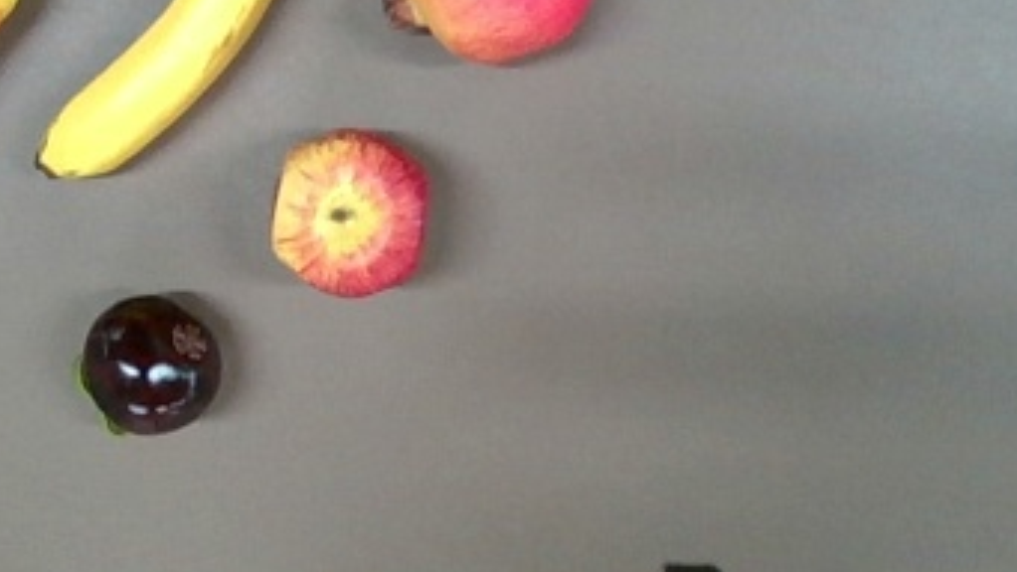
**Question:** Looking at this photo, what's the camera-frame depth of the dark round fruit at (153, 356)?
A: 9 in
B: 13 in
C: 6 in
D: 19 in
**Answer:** D

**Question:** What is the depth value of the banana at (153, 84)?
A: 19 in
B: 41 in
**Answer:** A

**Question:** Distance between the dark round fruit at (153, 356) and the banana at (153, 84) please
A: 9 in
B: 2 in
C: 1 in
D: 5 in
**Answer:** D

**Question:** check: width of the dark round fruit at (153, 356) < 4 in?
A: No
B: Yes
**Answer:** B

